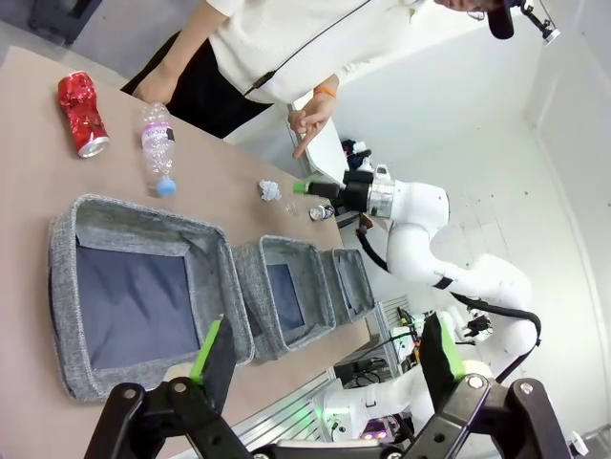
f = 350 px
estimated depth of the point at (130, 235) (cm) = 45
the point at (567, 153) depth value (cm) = 253
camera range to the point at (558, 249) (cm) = 305
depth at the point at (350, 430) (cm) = 99
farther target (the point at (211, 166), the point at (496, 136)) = point at (496, 136)
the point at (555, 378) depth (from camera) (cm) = 286
